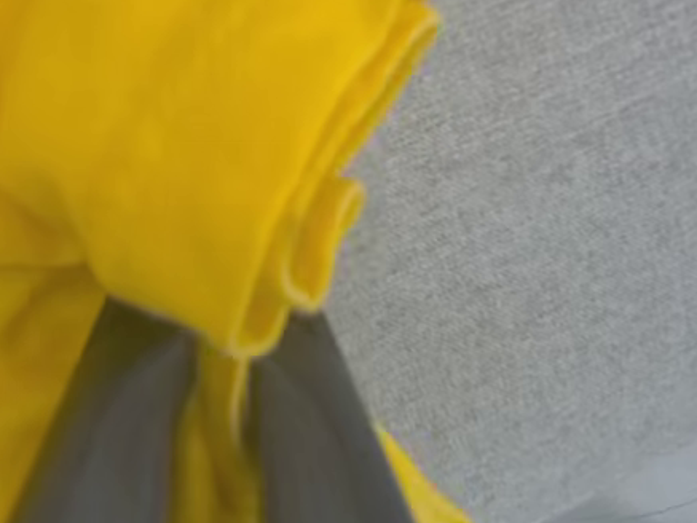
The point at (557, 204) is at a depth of 7.4 inches.
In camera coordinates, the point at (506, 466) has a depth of 7.7 inches.
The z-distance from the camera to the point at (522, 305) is 7.4 inches.
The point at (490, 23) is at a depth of 6.7 inches.
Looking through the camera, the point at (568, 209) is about 7.4 inches away.
